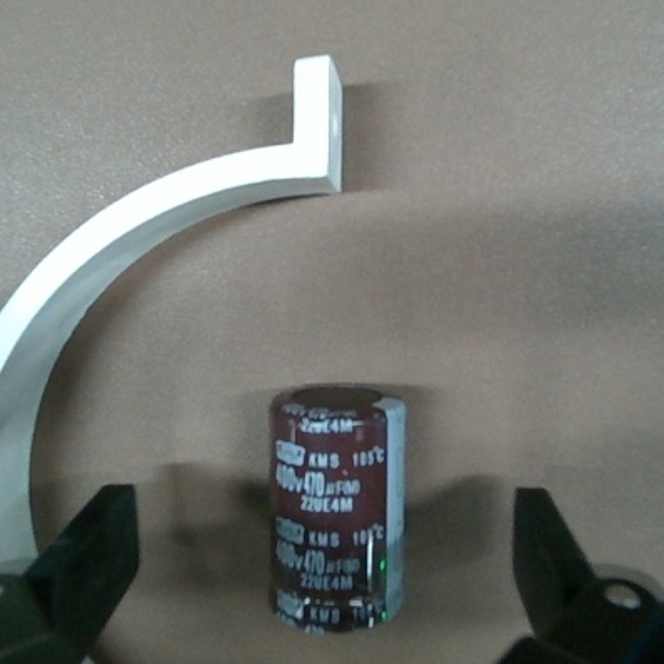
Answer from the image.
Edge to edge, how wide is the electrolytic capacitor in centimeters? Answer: 2.7 cm
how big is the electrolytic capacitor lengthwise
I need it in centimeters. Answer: 4.9 cm
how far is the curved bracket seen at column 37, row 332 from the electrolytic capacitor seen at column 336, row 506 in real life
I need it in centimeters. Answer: 7.4 cm
